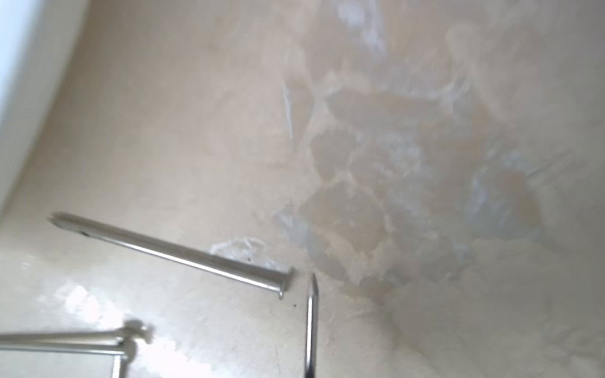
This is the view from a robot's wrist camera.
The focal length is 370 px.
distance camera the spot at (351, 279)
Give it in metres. 0.130
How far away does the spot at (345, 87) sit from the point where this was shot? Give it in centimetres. 12.8
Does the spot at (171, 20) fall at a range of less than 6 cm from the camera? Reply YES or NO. NO.
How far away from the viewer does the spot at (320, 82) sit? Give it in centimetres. 12.8
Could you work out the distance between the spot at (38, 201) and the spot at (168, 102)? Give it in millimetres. 59
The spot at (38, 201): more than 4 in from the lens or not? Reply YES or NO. YES.
